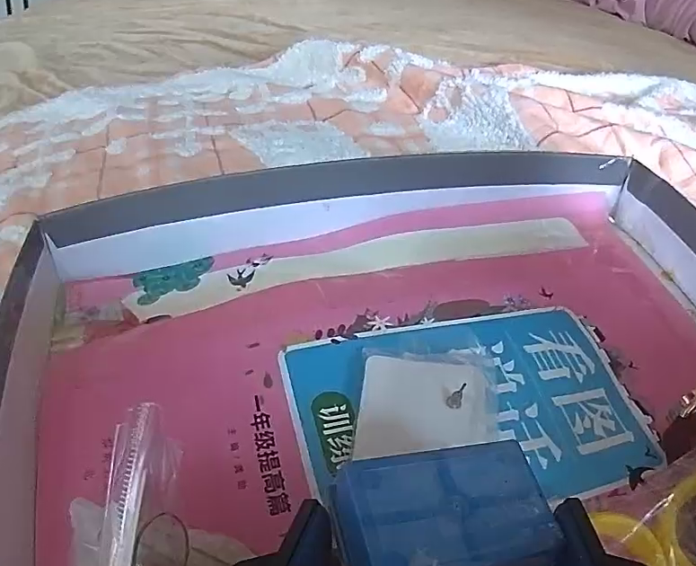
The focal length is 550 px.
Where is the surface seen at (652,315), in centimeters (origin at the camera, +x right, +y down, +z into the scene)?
(13.8, 1.1, 22.6)

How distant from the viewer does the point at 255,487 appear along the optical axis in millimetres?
158

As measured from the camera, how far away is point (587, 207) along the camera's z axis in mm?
282

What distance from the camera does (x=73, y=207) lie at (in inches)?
8.72

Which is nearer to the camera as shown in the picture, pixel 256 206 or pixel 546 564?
pixel 546 564

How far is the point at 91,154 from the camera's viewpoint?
1.145 feet

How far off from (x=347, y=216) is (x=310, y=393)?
10.1 centimetres

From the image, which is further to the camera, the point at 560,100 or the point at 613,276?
the point at 560,100

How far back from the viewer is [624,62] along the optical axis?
2.105 ft

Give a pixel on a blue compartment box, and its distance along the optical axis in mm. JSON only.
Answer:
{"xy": [442, 526], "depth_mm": 97}

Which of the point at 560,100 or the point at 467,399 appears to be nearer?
the point at 467,399

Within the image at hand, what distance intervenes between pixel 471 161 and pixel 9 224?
0.264 metres

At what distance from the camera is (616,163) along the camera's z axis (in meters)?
0.274

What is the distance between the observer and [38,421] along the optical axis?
0.575 feet

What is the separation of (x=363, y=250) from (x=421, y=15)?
0.630 m

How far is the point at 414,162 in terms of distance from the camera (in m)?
0.253

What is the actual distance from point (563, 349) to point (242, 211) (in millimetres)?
148

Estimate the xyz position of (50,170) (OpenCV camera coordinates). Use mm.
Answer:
(-206, -85, 339)
